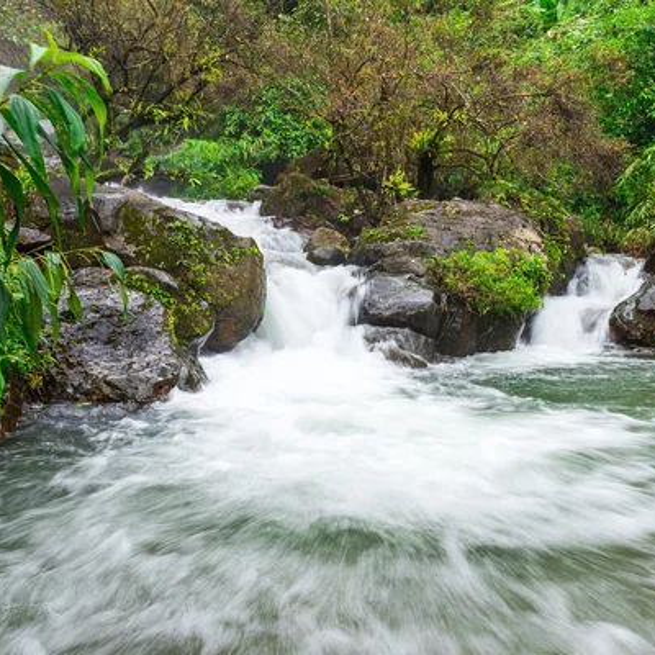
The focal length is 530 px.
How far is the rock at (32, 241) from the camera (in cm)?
469.7
